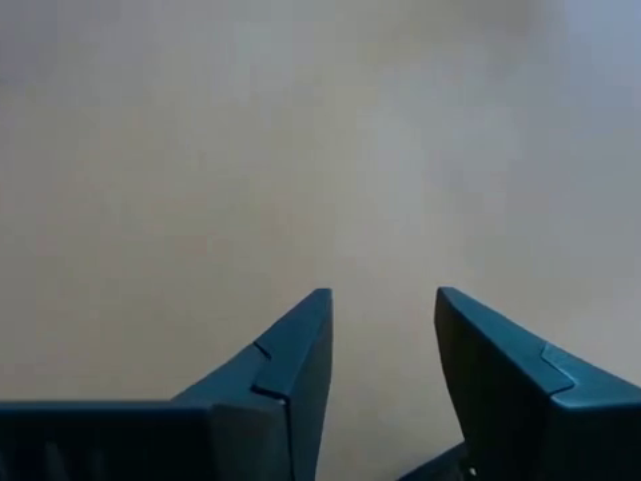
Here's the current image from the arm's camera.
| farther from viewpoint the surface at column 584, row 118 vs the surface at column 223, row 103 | the surface at column 584, row 118 |
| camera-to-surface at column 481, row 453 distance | 3.1 inches |
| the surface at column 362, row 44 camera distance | 12.0 inches |
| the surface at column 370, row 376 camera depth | 8.3 inches |
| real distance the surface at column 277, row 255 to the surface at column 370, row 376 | 3.0 inches |
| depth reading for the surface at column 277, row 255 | 9.0 inches |
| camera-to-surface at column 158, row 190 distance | 9.2 inches |
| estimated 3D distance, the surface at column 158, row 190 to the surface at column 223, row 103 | 2.7 inches |
